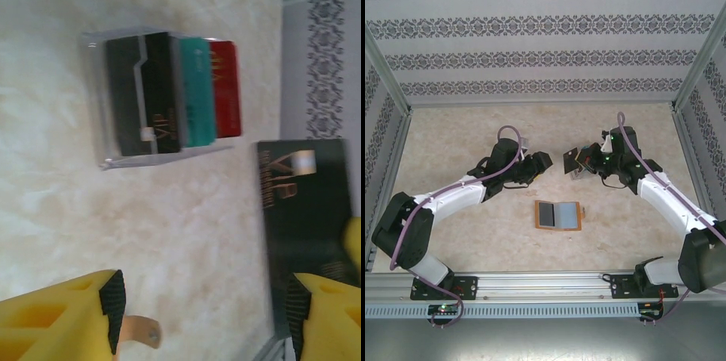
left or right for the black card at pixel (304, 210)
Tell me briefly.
Right for the black card at pixel (304, 210).
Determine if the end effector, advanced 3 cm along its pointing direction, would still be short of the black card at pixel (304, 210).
Yep
